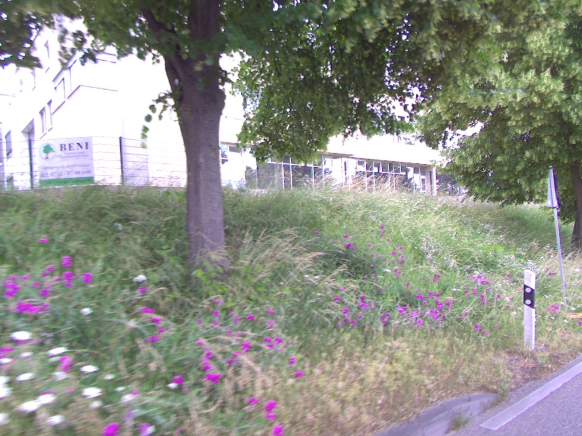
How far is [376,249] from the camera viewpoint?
29.2 feet

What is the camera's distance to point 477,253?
11402 millimetres

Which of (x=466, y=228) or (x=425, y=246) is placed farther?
(x=466, y=228)

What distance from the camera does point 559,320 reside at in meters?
8.01

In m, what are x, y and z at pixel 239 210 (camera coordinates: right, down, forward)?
(-0.94, -0.13, 8.01)

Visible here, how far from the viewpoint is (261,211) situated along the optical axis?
8267 millimetres

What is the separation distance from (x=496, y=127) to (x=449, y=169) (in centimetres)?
178

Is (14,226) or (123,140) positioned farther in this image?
(123,140)

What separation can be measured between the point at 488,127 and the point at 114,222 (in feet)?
41.7

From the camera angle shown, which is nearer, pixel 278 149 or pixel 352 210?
pixel 278 149

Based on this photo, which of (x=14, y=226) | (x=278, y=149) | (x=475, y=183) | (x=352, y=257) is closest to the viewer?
(x=14, y=226)

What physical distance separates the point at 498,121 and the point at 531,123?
105 inches

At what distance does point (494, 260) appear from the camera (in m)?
10.5

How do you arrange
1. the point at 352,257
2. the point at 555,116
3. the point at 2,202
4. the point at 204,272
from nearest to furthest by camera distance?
the point at 204,272 → the point at 2,202 → the point at 352,257 → the point at 555,116

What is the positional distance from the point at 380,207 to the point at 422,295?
18.4 feet

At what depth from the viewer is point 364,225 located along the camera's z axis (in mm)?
9388

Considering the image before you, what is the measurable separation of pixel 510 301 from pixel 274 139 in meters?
5.36

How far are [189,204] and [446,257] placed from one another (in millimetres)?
6746

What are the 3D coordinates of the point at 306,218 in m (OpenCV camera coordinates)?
(0.27, 0.01, 8.57)

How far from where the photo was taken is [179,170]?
18.9m

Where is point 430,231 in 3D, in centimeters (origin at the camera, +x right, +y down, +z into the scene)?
(315, 29, 1047)

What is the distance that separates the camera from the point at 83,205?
6.78 m

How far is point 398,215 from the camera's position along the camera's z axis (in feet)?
38.5
